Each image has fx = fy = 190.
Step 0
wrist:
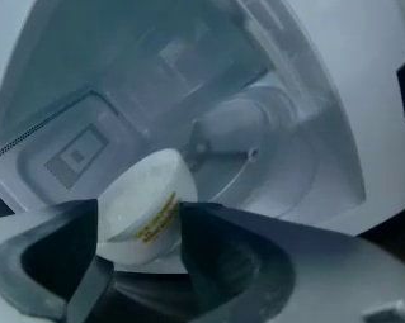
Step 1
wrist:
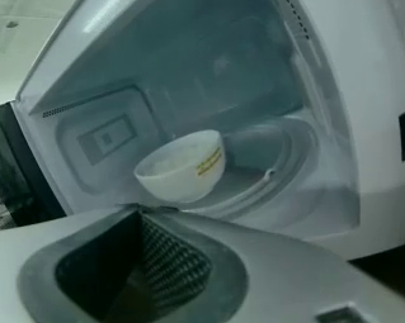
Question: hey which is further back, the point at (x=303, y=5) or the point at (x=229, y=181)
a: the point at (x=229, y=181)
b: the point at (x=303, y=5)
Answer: a

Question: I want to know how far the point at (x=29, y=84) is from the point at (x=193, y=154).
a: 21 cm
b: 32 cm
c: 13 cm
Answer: a

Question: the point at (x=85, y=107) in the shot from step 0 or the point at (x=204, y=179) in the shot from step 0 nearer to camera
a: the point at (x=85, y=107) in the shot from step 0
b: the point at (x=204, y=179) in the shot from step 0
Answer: b

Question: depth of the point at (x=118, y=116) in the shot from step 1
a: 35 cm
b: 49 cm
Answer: a

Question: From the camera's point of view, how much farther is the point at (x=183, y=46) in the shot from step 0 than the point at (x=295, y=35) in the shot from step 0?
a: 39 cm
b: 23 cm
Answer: b

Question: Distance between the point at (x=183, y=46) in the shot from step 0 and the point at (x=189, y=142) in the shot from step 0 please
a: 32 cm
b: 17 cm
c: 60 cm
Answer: b

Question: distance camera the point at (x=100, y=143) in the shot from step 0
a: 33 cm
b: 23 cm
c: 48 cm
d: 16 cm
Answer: a

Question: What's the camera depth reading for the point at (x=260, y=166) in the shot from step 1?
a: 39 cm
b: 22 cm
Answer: b

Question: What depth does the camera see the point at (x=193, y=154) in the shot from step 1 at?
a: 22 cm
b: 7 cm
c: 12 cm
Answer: a

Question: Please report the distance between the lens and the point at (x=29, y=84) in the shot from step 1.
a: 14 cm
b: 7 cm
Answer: a

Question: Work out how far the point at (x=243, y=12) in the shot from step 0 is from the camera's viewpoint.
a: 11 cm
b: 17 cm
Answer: a

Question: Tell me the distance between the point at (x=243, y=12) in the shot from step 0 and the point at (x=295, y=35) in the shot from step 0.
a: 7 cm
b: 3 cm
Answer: a

